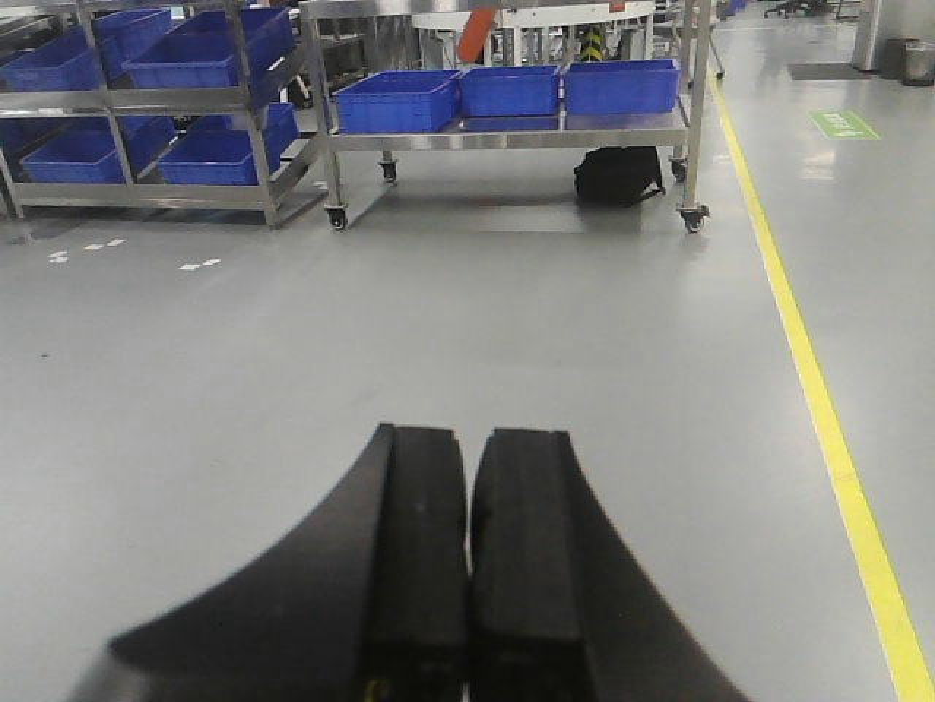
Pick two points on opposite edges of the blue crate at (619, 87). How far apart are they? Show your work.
True span ~ 41.5 cm
Opposite edges: (566, 89), (677, 85)
Span in the image = sqrt((677 - 566)**2 + (89 - 85)**2) = 111 px
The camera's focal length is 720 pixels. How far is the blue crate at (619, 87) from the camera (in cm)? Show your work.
Depth = focal length * true span / span in the image = 720 * 41.5 / 111 = 269.2 cm
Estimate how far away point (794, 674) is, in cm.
107.6
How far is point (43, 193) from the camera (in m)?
3.18
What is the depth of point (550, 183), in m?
3.28
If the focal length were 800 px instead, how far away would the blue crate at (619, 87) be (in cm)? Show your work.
Depth = focal length * true span / span in the image = 800 * 41.5 / 111 = 299.1 cm
